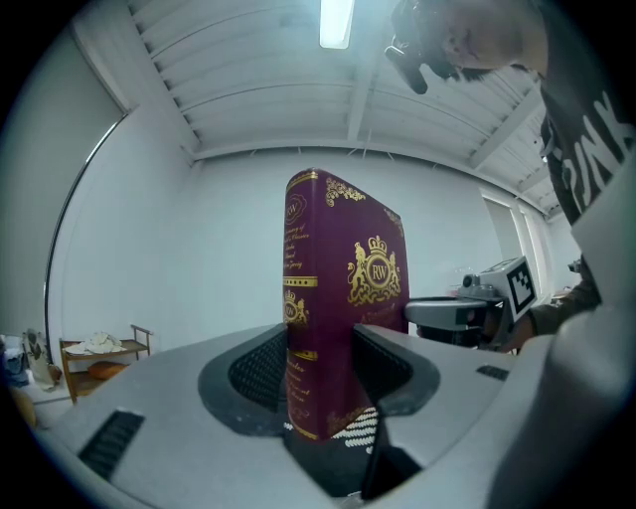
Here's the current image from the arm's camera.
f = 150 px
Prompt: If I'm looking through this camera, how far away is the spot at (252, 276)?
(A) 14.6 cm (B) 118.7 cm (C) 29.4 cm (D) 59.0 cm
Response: (B)

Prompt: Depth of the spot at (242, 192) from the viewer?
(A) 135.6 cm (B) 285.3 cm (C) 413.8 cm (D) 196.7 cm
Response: (A)

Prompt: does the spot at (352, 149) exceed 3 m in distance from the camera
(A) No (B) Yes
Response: (A)

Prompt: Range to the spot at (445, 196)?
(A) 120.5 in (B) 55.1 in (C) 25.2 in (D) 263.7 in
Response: (B)

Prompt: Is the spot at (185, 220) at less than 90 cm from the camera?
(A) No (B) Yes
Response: (A)

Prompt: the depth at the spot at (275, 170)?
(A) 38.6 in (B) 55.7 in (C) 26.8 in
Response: (B)

